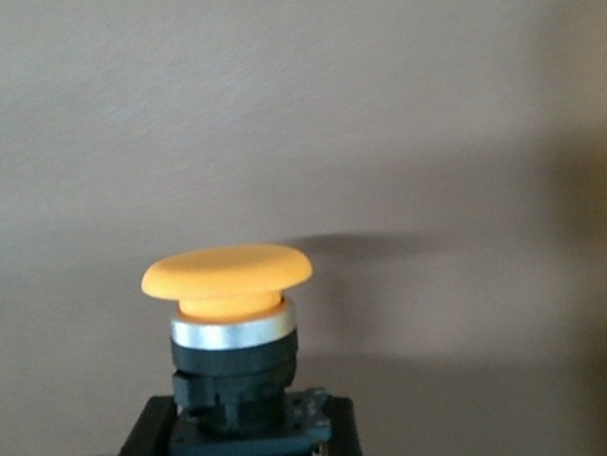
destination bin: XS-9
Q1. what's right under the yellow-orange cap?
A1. a shiny silver ring

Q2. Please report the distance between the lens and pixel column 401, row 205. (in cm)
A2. 18.5 centimeters

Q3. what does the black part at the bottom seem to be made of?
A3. it looks like it's made of plastic.

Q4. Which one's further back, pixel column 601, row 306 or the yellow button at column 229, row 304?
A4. Pixel column 601, row 306

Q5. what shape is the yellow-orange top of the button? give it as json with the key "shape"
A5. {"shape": "mushroom"}

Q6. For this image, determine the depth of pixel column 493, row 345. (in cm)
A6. 18.6 centimeters

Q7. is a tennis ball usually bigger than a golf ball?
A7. yes, a tennis ball is bigger than a golf ball.

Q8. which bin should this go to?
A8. bin XS-9

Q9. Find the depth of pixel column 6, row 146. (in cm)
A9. 20.6 centimeters

